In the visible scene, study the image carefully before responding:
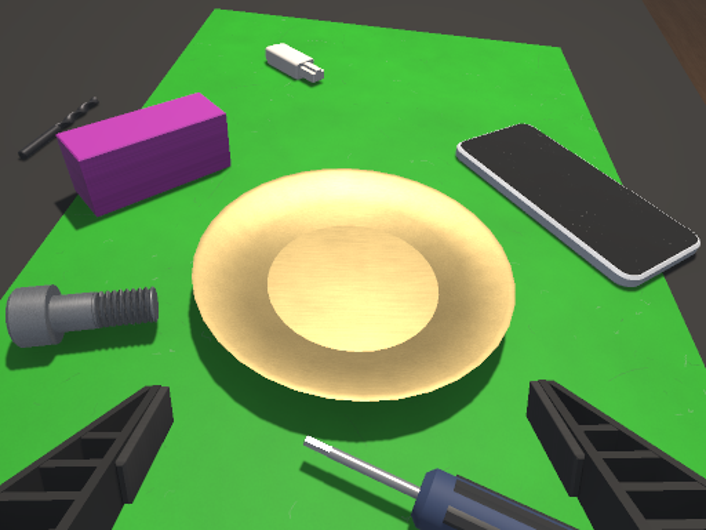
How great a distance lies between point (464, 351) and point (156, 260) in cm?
15.5

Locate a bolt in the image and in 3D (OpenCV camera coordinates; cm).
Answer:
(58, 313), at (-11.9, 2.0, 21.9)

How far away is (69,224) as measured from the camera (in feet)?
0.928

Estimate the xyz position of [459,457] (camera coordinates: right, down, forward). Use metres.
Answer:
(0.041, 0.074, 0.208)

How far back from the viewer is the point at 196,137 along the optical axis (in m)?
0.300

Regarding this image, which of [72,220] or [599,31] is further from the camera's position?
[599,31]

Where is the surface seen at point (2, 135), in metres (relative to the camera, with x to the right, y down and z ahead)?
(-0.217, -0.080, 0.335)

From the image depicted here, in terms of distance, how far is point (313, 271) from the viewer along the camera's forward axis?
0.267m

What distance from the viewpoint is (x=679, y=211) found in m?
0.334

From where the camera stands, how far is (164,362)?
0.228 meters

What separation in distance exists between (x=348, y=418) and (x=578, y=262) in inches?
6.22

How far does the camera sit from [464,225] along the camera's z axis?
11.11 inches

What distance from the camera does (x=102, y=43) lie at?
1.431 ft

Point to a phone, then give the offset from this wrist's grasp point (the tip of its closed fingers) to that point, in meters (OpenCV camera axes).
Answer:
(579,203), offset (0.133, -0.067, 0.192)

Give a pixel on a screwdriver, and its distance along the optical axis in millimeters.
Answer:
(450,498), 175 millimeters

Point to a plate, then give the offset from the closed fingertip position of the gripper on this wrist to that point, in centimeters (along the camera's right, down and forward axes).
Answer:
(353, 285), offset (0.1, -2.2, 13.7)

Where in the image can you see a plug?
(293, 62)

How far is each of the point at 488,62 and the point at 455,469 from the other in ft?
1.213

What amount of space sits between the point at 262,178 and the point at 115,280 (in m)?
0.106

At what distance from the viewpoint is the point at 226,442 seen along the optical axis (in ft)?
0.672

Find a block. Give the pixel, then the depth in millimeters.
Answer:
[145,152], 284 millimeters

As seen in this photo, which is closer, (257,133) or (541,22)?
(257,133)

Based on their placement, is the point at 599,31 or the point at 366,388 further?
the point at 599,31
